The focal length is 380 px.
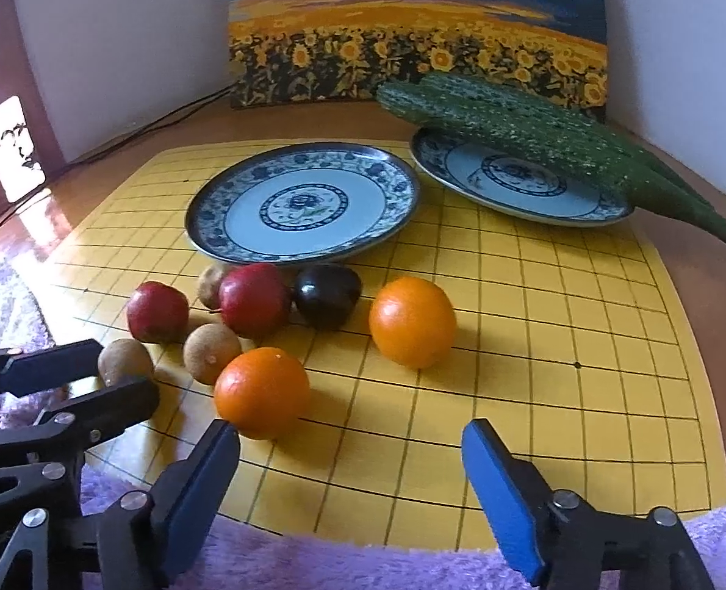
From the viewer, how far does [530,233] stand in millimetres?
211

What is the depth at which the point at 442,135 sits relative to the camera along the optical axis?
0.288m

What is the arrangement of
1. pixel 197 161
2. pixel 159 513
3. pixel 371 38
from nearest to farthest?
pixel 159 513 → pixel 197 161 → pixel 371 38

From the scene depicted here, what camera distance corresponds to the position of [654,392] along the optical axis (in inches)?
5.11

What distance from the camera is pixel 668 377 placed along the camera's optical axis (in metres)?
0.134

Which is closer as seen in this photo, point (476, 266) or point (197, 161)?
point (476, 266)

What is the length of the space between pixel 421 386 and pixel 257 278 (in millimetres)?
78

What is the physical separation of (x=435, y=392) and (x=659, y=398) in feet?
0.357

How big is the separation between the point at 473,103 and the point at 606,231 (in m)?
0.130

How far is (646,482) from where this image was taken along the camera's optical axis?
0.336 feet

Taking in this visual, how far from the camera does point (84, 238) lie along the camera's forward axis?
244 mm

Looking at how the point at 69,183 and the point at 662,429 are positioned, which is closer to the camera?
the point at 662,429

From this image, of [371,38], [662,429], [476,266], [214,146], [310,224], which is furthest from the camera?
[371,38]

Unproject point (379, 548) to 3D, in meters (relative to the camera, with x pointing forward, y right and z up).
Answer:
(0.093, 0.006, -0.075)

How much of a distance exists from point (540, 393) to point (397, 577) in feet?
0.302

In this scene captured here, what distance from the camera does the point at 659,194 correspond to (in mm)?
177

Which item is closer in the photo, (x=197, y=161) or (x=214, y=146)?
(x=197, y=161)

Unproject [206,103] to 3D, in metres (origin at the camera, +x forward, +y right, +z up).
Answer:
(0.472, -0.228, 0.290)

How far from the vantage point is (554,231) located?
21.3 cm

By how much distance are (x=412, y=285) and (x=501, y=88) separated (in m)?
0.231

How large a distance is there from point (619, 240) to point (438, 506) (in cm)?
20.8

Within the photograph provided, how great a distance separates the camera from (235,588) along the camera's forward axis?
0.246 feet

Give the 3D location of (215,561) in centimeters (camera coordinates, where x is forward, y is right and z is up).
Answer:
(8.1, -4.2, -7.5)
